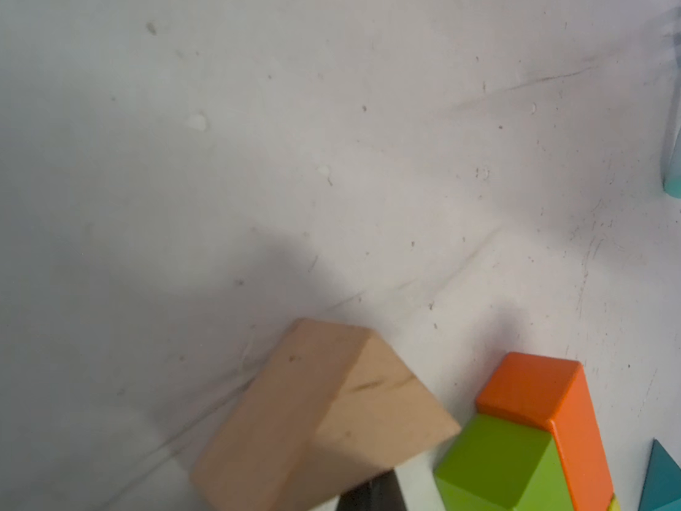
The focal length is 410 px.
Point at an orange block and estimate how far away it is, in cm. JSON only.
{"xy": [537, 389], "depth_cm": 14.7}
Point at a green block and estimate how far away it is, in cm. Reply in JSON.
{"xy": [500, 473], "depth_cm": 12.7}
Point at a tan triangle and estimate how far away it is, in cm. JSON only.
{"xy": [337, 412], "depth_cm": 7.7}
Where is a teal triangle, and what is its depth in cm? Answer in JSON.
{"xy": [668, 486], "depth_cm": 27.6}
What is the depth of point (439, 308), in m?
0.143
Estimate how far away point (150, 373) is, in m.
0.083
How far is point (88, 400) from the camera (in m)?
0.076
